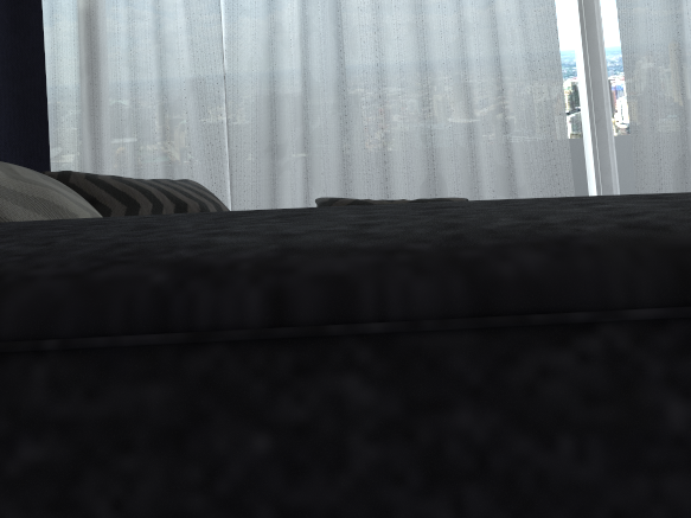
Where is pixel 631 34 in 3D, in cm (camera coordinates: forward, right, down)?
(337, 92, -72)

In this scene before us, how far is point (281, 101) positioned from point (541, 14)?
90 centimetres

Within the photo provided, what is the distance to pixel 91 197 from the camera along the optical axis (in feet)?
7.81

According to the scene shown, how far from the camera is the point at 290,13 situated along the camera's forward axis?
349 cm

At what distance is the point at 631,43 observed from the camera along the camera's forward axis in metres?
3.37

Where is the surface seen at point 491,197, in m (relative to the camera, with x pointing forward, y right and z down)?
(3.47, 0.47, -0.20)

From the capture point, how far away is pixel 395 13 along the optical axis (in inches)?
137

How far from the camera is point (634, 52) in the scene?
3373 mm

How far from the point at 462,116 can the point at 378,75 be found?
307mm

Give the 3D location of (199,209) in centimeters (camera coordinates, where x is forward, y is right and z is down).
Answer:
(257, -36, -12)

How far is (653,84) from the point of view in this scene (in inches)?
134

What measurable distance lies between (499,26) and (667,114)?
23.4 inches

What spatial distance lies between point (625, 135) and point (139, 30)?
1687 millimetres

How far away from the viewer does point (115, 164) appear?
3.48 m

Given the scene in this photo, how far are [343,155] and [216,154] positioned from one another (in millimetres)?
423

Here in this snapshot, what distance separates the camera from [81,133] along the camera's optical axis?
3.50 m

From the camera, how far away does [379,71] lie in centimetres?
343

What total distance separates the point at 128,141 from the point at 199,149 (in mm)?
248
